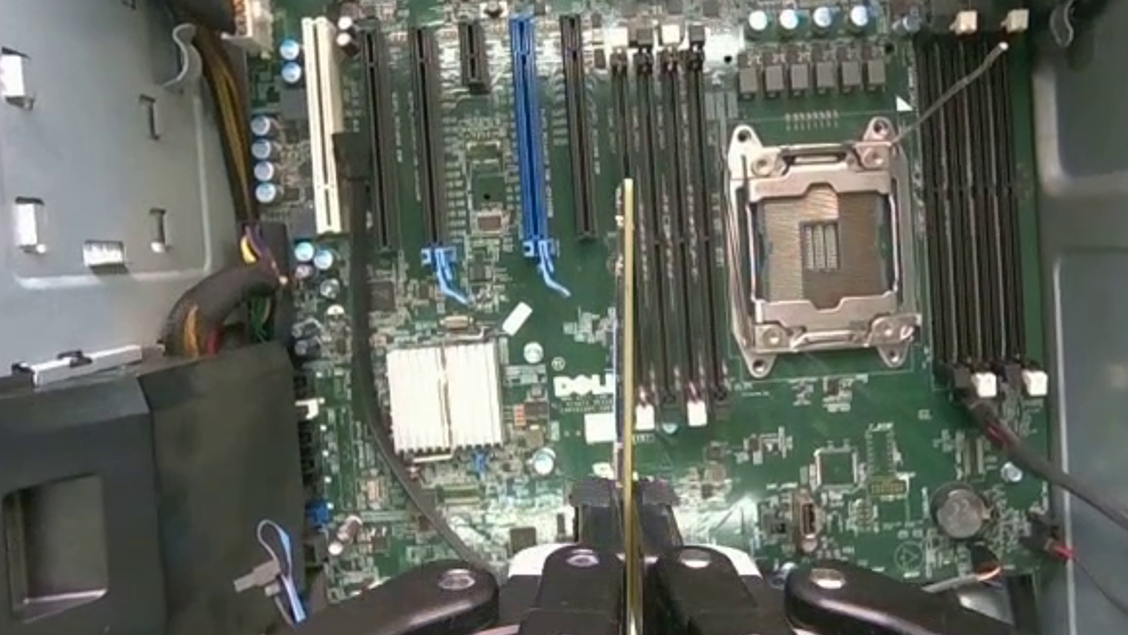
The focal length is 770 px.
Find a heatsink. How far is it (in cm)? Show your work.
Location: (443, 385)
Edges: (391, 403), (500, 393)
Span in pixels = sqrt((500 - 391)^2 + (403 - 393)^2) = 109 px
Physical span: about 4.5 cm
Distance from the camera = focal length * physical span / span in pixels = 770 * 4.5 / 109 = 31.8 cm
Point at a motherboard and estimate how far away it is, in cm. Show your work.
Location: (736, 53)
Edges: (293, 248), (1034, 204)
Span in pixels = sqrt((1034 - 293)^2 + (248 - 204)^2) = 742 px
Physical span: about 30.7 cm
Distance from the camera = focal length * physical span / span in pixels = 770 * 30.7 / 742 = 31.9 cm
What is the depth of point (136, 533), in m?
0.200
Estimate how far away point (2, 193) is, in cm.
19.2
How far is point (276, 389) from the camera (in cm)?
28.3
